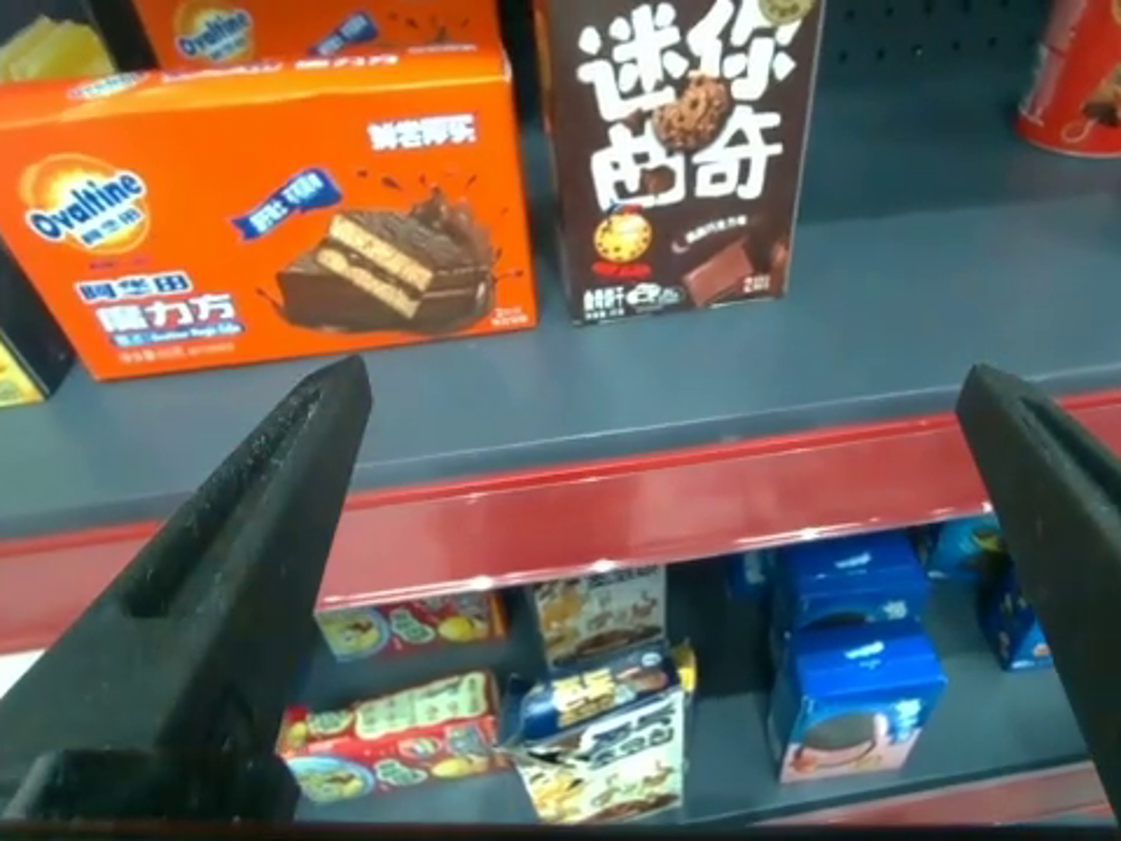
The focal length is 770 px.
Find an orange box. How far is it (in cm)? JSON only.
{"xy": [260, 211], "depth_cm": 27.3}
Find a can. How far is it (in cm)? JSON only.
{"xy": [1115, 43], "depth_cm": 38.6}
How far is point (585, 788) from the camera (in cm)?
54.9
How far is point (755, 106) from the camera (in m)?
0.272
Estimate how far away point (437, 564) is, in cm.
27.6
